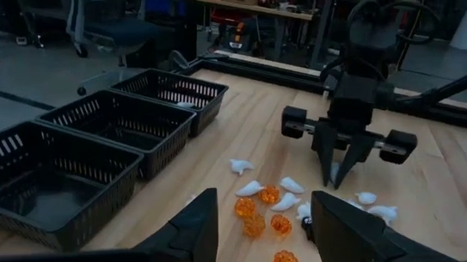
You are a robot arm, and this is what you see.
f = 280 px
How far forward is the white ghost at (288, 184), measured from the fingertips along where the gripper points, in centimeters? 21.9
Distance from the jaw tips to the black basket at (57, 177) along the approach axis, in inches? 7.5
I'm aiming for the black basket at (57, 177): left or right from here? left
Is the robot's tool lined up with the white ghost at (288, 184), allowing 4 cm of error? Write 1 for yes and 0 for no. 0
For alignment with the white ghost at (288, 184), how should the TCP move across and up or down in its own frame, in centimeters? right: 3.3 and down: 9.5
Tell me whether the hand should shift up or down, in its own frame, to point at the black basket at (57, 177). down
